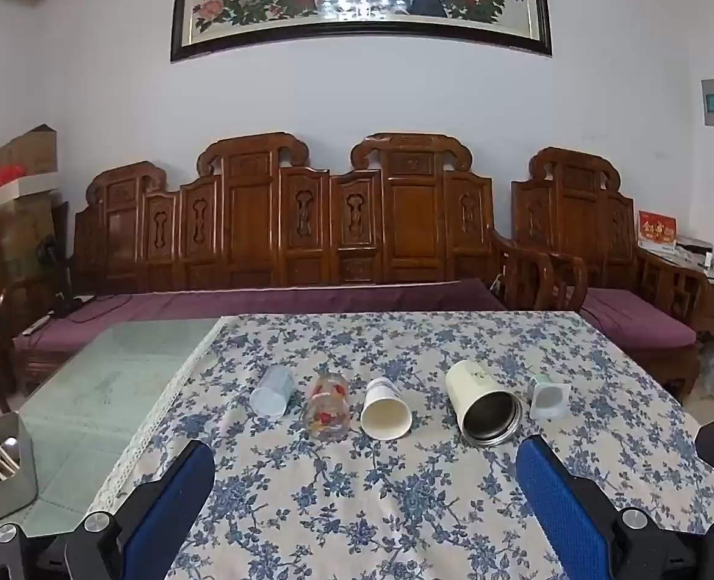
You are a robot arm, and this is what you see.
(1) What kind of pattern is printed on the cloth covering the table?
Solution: Floral
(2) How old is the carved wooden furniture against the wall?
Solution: The photo can't tell how old the furniture is.
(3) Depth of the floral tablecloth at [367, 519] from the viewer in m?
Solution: 0.370 m.
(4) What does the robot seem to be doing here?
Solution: It seems to be getting ready to handle or set upright the cups lying on the table.
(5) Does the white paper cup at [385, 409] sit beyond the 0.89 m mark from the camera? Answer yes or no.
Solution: No.
